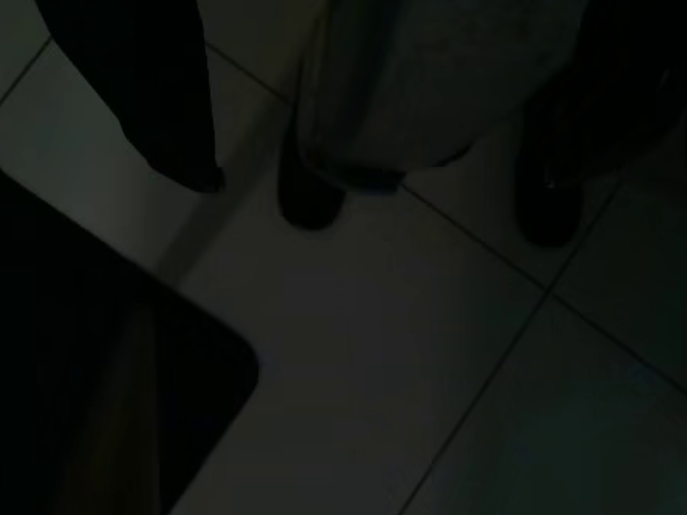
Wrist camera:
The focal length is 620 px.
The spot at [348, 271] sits 63.6 cm from the camera.
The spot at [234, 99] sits 62.6 cm from the camera.
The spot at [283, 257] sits 62.9 cm from the camera.
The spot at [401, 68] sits 18.8 cm from the camera.
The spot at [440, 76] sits 19.0 cm from the camera.
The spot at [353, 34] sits 19.1 cm from the camera.
